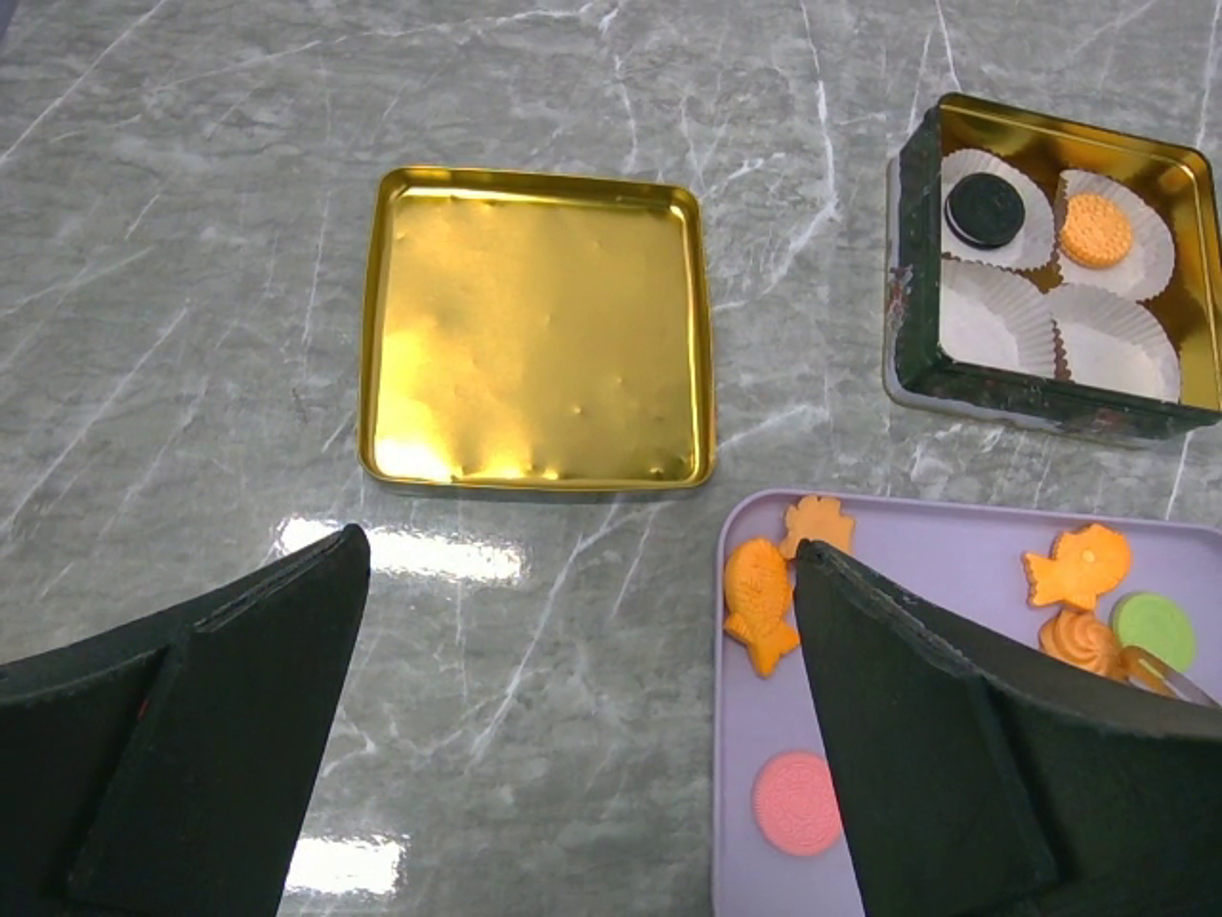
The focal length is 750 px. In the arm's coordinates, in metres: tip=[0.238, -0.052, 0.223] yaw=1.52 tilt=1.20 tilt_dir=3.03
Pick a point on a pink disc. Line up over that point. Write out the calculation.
Pink disc: at (795, 797)
Going straight down, the gripper lands at: (521, 639)
Error right in the image ≈ 0.127 m
Error up in the image ≈ -0.068 m
Image right, in the arm's axes = (cos(yaw), sin(yaw)) = (cos(1.52), sin(1.52)) = (0.051, 0.999)
Image up, in the arm's axes = (-sin(yaw), cos(yaw)) = (-0.999, 0.051)
Move = error right · image right + error up · image up = 0.127 · (0.051, 0.999) + (-0.068) · (-0.999, 0.051) = (0.074, 0.123) m
Goal = tip + move = (0.238, -0.052) + (0.074, 0.123) = (0.312, 0.071) m
Length of the move = √(0.074² + 0.123²) = 0.144 m
Lined up before the move (within 0.02 m)? 0.144 ≥ 0.02, so no
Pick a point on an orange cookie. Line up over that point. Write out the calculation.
Orange cookie: at (1096, 234)
Going straight down, the gripper lands at: (521, 639)
Error right in the image ≈ 0.330 m
Error up in the image ≈ 0.245 m
Image right, in the arm's axes = (cos(yaw), sin(yaw)) = (cos(1.52), sin(1.52)) = (0.051, 0.999)
Image up, in the arm's axes = (-sin(yaw), cos(yaw)) = (-0.999, 0.051)
Move = error right · image right + error up · image up = 0.330 · (0.051, 0.999) + 0.245 · (-0.999, 0.051) = (-0.228, 0.342) m
Goal = tip + move = (0.238, -0.052) + (-0.228, 0.342) = (0.010, 0.290) m
Length of the move = √((-0.228)² + 0.342²) = 0.411 m
Lined up before the move (within 0.02 m)? 0.411 ≥ 0.02, so no
